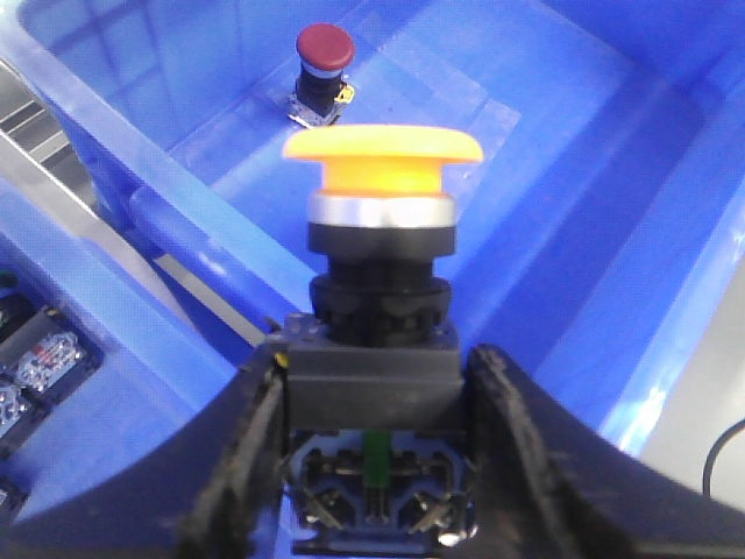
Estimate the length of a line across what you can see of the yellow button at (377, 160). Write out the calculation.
True size ≈ 3.1 cm
Edge pixels: (318, 160), (477, 160)
Size in pixels = 477 − 318 = 159 px
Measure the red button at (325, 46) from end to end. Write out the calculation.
True size ≈ 3.3 cm
Edge pixels: (301, 34), (350, 59)
Size in pixels = √((350 − 301)² + (59 − 34)²) = 55 px
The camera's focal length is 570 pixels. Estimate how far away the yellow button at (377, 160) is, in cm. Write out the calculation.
Distance = focal length × true size ÷ size in pixels = 570 × 3.1 ÷ 159 = 11.1 cm
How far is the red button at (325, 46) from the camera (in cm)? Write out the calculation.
Distance = focal length × true size ÷ size in pixels = 570 × 3.3 ÷ 55 = 34.2 cm
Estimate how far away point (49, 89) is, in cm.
24.1
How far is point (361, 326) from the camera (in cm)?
10.7
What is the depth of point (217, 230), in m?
0.226
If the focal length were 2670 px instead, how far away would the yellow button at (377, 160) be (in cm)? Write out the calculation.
Distance = focal length × true size ÷ size in pixels = 2670 × 3.1 ÷ 159 = 52.1 cm
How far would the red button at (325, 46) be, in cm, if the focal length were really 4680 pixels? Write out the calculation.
Distance = focal length × true size ÷ size in pixels = 4680 × 3.3 ÷ 55 = 280.8 cm
